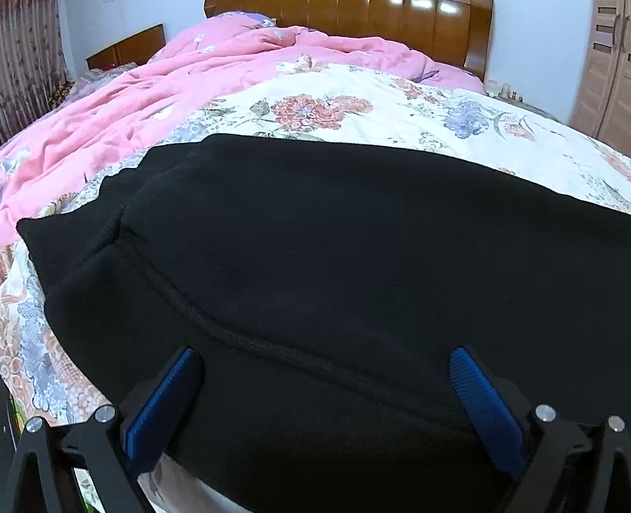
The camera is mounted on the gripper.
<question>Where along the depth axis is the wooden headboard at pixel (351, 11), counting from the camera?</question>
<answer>Around 47.3 inches.</answer>
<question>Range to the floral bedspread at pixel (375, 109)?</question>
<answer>I'd say 12.5 inches.</answer>
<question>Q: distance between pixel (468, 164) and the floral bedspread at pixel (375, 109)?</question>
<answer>roughly 7.7 inches</answer>
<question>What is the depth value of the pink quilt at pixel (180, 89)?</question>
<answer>Close to 23.0 inches.</answer>
